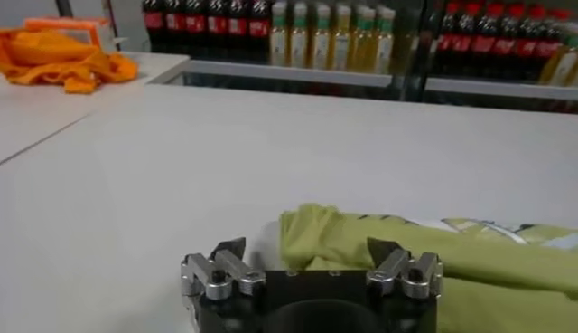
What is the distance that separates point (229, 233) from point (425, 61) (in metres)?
0.90

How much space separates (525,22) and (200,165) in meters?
1.17

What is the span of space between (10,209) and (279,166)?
0.838 feet

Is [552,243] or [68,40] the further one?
[68,40]

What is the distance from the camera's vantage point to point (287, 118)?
1.546 ft

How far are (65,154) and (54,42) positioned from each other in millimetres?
371

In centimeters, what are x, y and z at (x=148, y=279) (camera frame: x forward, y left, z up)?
(21.1, 10.0, -7.7)

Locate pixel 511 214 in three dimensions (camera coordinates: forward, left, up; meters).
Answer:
(0.305, -0.230, -0.045)

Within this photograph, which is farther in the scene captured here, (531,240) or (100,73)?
(100,73)

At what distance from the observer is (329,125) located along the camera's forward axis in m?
0.46

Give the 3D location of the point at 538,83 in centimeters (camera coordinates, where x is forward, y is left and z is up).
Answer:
(103.7, -87.8, 30.6)

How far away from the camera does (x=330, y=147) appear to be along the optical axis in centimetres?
40.1

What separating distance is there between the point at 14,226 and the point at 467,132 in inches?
22.58

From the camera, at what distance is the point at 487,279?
0.731 ft

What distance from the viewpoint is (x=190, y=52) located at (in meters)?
1.03

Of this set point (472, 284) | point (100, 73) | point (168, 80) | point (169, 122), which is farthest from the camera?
point (168, 80)

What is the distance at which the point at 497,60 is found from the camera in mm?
1006

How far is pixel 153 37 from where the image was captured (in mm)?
1006

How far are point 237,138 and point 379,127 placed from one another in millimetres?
224

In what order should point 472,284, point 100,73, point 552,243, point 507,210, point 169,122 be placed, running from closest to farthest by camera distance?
point 472,284, point 552,243, point 507,210, point 169,122, point 100,73

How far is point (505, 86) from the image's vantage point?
1017 mm

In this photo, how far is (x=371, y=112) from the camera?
0.52m

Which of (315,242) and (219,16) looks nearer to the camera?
(315,242)
